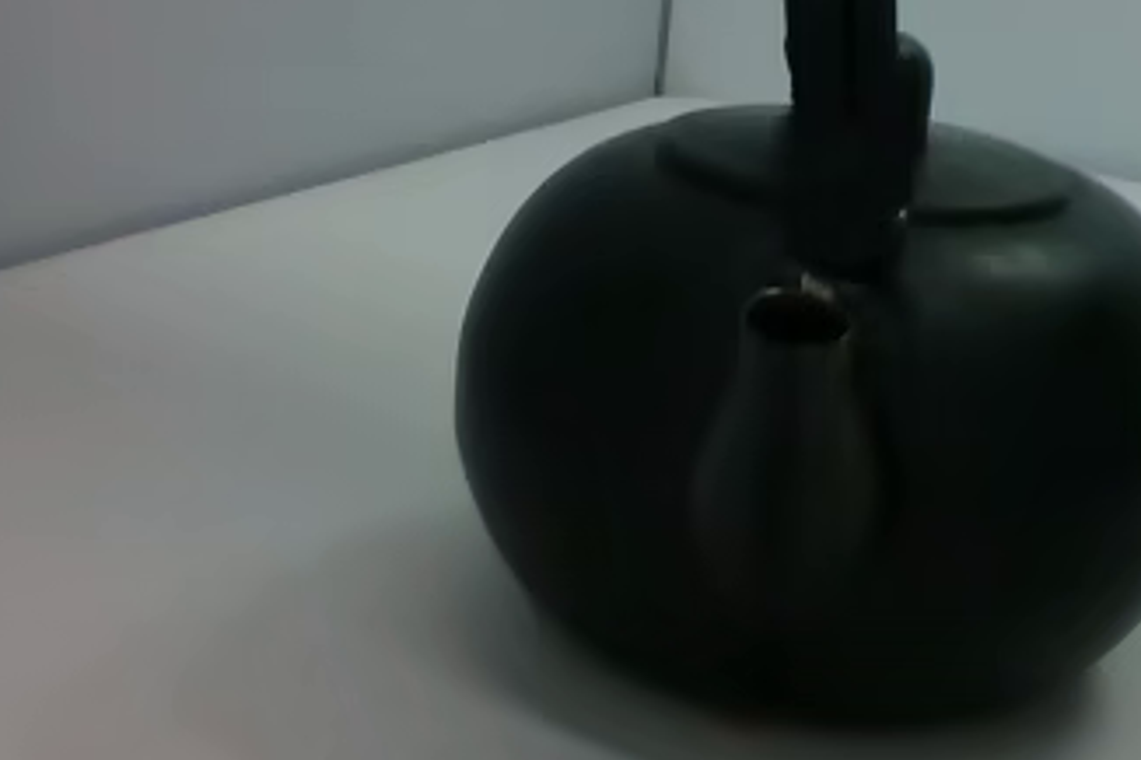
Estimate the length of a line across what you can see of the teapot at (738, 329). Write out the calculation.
True size: about 11.2 cm
Edges: (474, 487), (1033, 154)
Size in the image = sqrt((1033 - 474)^2 + (487 - 154)^2) = 651 px
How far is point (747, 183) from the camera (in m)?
0.342
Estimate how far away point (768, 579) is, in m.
0.305
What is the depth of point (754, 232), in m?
0.331
